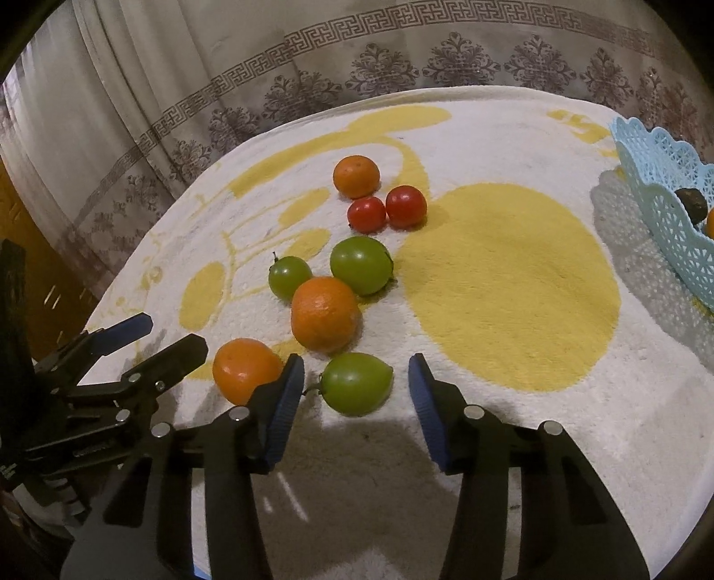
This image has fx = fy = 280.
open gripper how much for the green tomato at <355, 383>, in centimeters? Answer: 3.0
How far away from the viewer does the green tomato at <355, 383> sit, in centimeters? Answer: 11.0
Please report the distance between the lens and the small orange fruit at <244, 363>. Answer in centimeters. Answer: 12.7
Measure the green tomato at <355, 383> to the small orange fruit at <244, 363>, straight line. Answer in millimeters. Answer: 59
